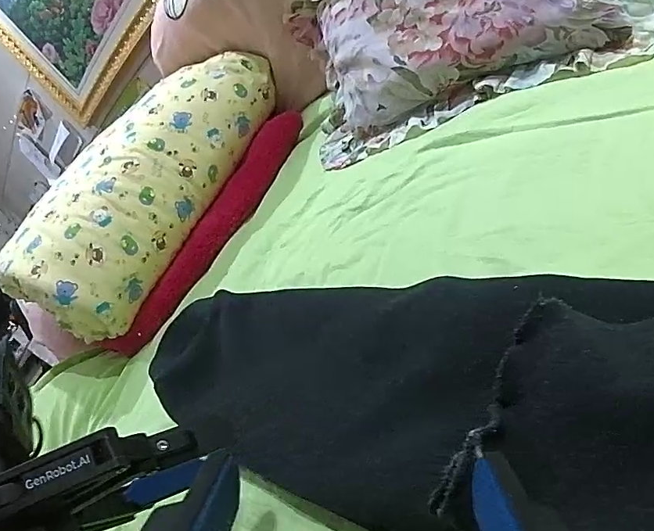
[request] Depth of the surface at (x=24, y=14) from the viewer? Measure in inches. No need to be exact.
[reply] Roughly 47 inches
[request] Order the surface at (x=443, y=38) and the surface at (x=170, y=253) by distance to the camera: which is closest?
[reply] The surface at (x=443, y=38)
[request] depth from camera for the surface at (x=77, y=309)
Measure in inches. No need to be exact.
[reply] Roughly 21 inches
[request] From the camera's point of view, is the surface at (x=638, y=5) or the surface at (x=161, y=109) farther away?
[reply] The surface at (x=161, y=109)
